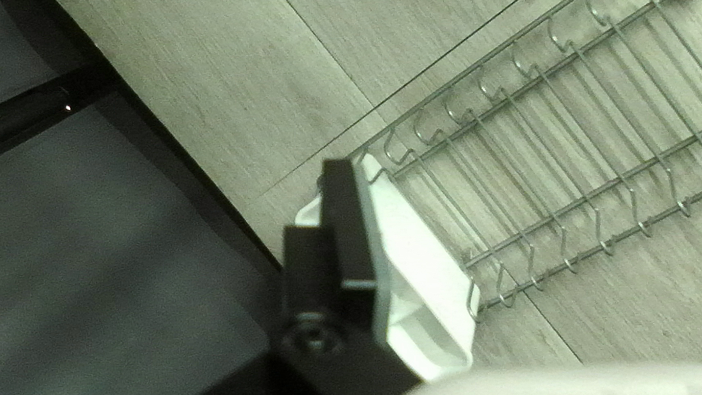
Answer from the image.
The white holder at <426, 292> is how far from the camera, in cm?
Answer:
Close to 54.2 cm.
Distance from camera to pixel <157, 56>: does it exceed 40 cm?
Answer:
yes
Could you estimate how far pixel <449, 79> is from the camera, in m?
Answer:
Looks like 0.575 m.
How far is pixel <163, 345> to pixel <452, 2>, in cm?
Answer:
Somewhere around 33.2 cm.
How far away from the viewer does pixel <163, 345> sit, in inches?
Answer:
That's 23.3 in.
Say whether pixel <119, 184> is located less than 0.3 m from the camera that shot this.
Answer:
no
